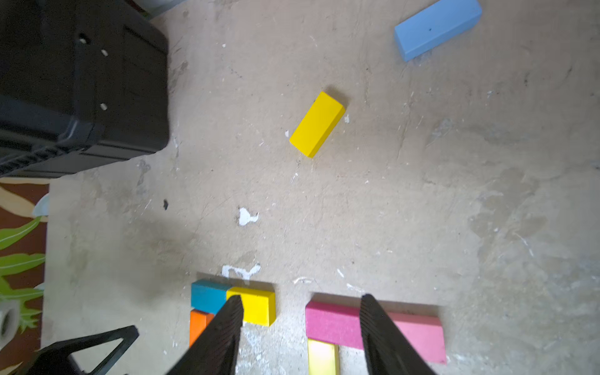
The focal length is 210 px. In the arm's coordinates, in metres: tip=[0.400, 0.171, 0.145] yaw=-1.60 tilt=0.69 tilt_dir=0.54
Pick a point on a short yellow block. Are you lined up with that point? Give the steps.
Short yellow block: pixel (323, 353)
Where the gripper would land if lowered vertically: (351, 253)
Offset right in the picture: about -0.026 m
Offset up in the picture: about -0.091 m
Picture right, in the arm's axes = (cos(yaw), sin(yaw)) = (cos(-1.60), sin(-1.60)) = (-0.029, -1.000)
Picture up, in the arm's axes = (-sin(yaw), cos(yaw)) = (1.000, -0.029)
Move = offset right * picture right + offset up * picture up = -0.026 * (-0.029, -1.000) + (-0.091) * (1.000, -0.029) = (-0.090, 0.029) m
Goal = tip + move = (0.400, 0.171) + (-0.090, 0.029) = (0.310, 0.200) m
Length of the move = sqrt((-0.090)^2 + 0.029^2) = 0.095 m
Lined up (within 0.02 m)? 0.095 >= 0.02, so no
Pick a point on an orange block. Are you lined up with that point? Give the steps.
Orange block: pixel (201, 318)
Where the gripper would land if lowered vertically: (351, 253)
Offset right in the picture: about -0.190 m
Offset up in the picture: about -0.091 m
Picture right, in the arm's axes = (cos(yaw), sin(yaw)) = (cos(-1.60), sin(-1.60)) = (-0.029, -1.000)
Picture up, in the arm's axes = (-sin(yaw), cos(yaw)) = (1.000, -0.029)
Move = offset right * picture right + offset up * picture up = -0.190 * (-0.029, -1.000) + (-0.091) * (1.000, -0.029) = (-0.085, 0.193) m
Goal = tip + move = (0.400, 0.171) + (-0.085, 0.193) = (0.315, 0.364) m
Length of the move = sqrt((-0.085)^2 + 0.193^2) = 0.211 m
Lined up (within 0.02 m)? 0.211 >= 0.02, so no
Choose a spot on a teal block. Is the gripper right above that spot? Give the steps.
Teal block: pixel (209, 293)
Where the gripper would land if lowered vertically: (351, 253)
Offset right in the picture: about -0.175 m
Offset up in the picture: about -0.059 m
Picture right, in the arm's axes = (cos(yaw), sin(yaw)) = (cos(-1.60), sin(-1.60)) = (-0.029, -1.000)
Picture up, in the arm's axes = (-sin(yaw), cos(yaw)) = (1.000, -0.029)
Move = offset right * picture right + offset up * picture up = -0.175 * (-0.029, -1.000) + (-0.059) * (1.000, -0.029) = (-0.054, 0.177) m
Goal = tip + move = (0.400, 0.171) + (-0.054, 0.177) = (0.346, 0.348) m
Length of the move = sqrt((-0.054)^2 + 0.177^2) = 0.185 m
Lined up (within 0.02 m)? 0.185 >= 0.02, so no
